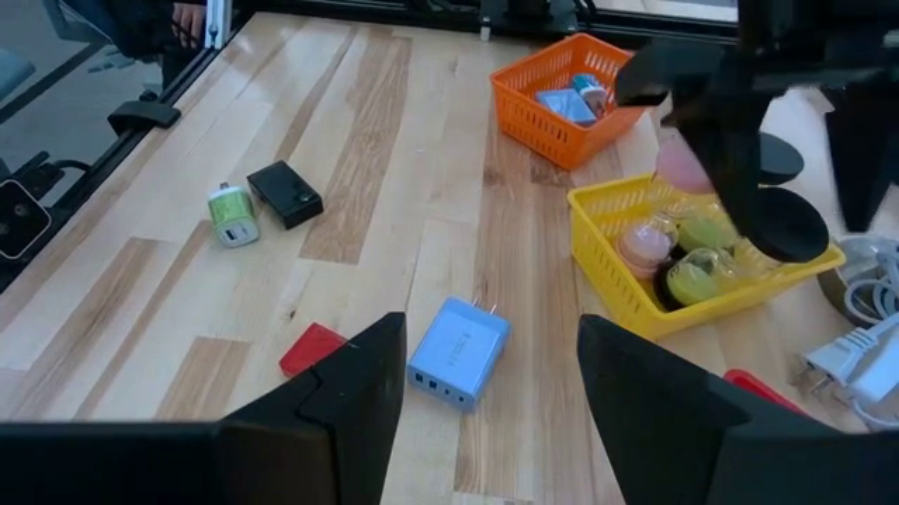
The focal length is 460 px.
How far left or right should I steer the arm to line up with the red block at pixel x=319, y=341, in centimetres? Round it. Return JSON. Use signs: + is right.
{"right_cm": -9}

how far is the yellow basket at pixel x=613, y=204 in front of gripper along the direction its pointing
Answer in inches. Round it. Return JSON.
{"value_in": 9}

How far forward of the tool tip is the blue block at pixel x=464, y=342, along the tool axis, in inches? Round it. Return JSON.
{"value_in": 6}

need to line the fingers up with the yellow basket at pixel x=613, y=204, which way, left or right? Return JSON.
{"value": "right"}

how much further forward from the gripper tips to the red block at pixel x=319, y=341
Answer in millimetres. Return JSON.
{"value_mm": 148}

